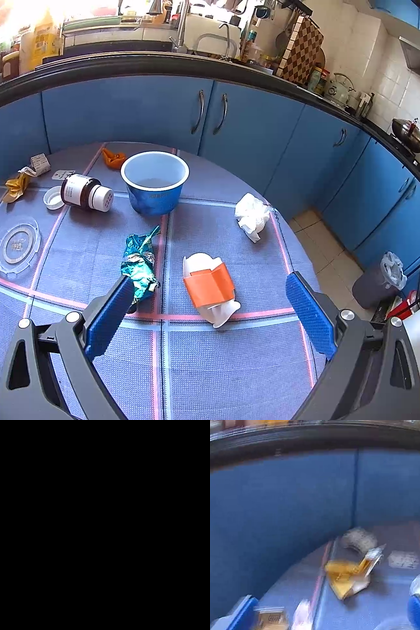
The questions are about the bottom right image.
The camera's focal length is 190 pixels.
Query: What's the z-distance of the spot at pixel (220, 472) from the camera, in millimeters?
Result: 234 mm
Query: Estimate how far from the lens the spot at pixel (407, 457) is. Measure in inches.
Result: 11.3 in
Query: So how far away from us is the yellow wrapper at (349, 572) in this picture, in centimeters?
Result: 23.4 cm
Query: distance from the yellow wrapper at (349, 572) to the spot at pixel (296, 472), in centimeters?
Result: 15.2 cm
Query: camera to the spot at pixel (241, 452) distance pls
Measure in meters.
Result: 0.233 m
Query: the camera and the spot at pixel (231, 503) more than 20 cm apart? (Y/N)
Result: Y
